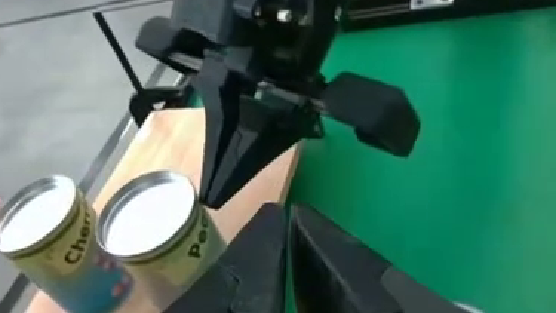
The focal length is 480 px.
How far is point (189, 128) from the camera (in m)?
0.518
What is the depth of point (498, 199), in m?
0.382
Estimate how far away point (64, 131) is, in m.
2.461
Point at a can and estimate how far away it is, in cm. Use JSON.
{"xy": [42, 224], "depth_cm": 32.6}
